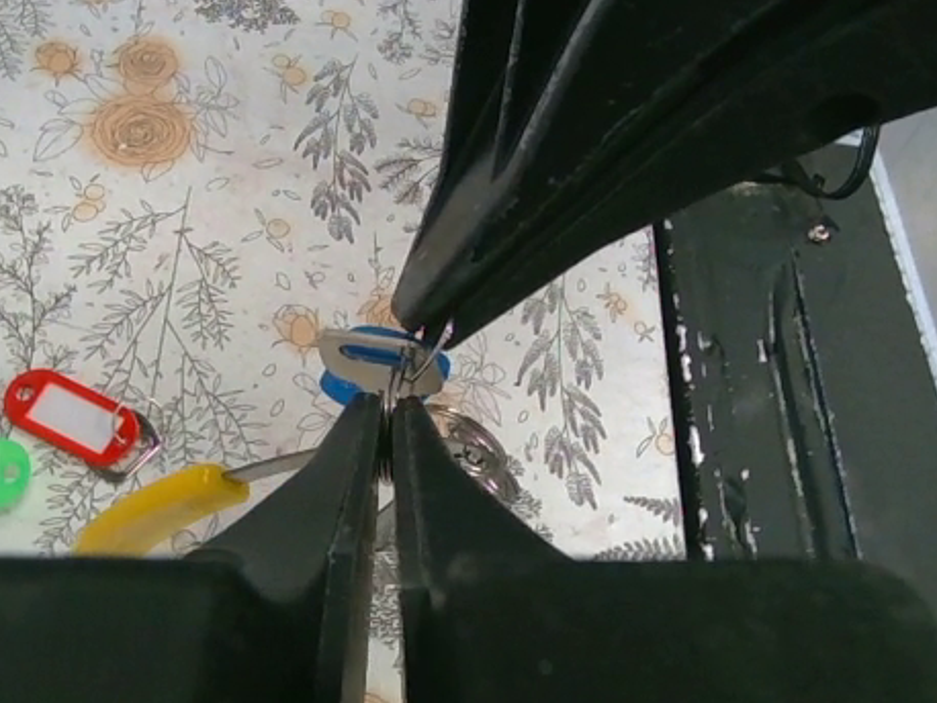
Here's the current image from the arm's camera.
- Where should a robot be, right or left of the red-tagged key @ <50, 405>, to push it away from the side edge of the picture it's nearest?
- Left.
- If the robot was trying to centre the red-tagged key @ <50, 405>, did its aim overshoot to the right?
- Yes.
